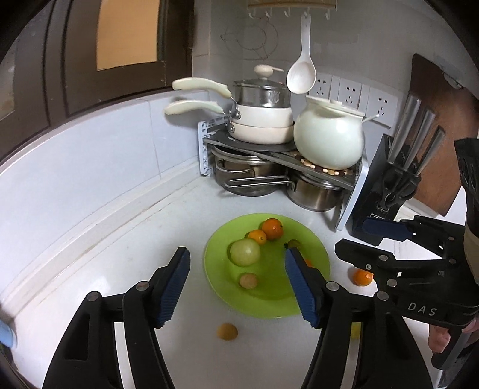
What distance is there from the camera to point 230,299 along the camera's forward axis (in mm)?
244

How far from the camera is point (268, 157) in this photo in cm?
37.6

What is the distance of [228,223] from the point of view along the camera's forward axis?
365mm

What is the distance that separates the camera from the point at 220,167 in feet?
1.371

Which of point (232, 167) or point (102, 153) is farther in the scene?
point (232, 167)

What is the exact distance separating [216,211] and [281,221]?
0.150 m

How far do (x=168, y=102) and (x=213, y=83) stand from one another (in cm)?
11.5

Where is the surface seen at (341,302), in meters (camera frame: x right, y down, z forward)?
(0.045, 0.042, 0.062)

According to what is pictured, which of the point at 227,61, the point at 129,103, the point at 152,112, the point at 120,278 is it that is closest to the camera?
the point at 120,278

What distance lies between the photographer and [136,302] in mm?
62

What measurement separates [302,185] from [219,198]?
0.674 ft

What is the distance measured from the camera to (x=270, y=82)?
356 millimetres

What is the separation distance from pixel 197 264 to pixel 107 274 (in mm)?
180

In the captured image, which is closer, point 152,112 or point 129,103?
point 129,103

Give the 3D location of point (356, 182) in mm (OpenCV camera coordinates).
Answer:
(226, -40, 299)

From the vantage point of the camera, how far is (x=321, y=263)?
11.59 inches

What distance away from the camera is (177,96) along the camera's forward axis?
1.200 feet
